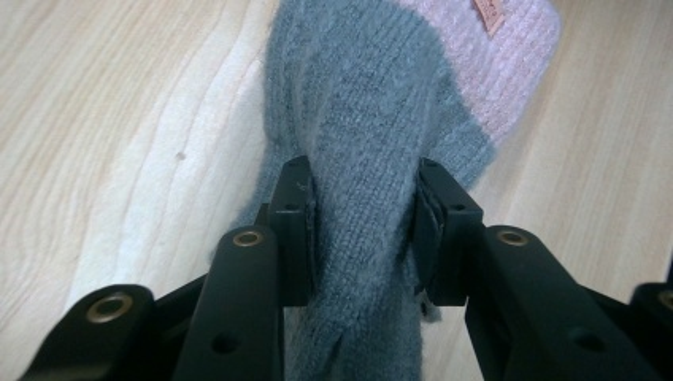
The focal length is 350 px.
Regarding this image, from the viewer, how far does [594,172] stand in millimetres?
173

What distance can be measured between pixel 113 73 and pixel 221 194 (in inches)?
3.25

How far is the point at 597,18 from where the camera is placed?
0.191 m

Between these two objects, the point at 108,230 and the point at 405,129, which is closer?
the point at 405,129

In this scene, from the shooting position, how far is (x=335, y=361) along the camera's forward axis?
0.087m

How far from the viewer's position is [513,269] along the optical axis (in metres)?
0.064

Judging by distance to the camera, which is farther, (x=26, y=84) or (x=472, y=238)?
(x=26, y=84)

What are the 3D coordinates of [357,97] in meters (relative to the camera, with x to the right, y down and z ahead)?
(0.006, -0.025, 0.091)

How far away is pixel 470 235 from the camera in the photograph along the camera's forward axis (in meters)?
0.079

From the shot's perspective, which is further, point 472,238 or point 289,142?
point 289,142

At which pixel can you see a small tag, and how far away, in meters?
(488, 15), 0.102 meters

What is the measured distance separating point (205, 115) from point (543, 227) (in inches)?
6.80

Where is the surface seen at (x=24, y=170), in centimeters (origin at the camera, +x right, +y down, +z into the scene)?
(-14.3, -0.9, 15.7)

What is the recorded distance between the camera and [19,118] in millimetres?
162

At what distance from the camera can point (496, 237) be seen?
0.073 meters

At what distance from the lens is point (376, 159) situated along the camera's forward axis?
0.292 feet

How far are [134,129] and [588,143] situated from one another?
0.743 ft

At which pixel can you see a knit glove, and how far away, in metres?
(361,119), 0.090 metres

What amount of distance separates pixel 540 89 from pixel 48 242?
0.816 feet
